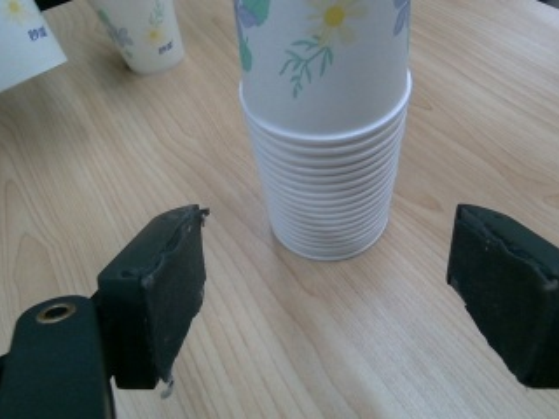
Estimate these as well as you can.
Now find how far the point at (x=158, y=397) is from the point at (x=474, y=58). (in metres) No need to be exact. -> approx 0.33 metres
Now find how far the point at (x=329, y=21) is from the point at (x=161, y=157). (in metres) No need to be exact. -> approx 0.20 metres
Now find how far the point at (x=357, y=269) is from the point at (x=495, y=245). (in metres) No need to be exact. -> approx 0.13 metres
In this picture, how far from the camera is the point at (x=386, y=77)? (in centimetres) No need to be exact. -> I'd estimate 13 centimetres.
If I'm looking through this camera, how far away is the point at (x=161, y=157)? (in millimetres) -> I'd estimate 281 millimetres.
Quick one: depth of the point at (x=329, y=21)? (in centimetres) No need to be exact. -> That's 11 centimetres.
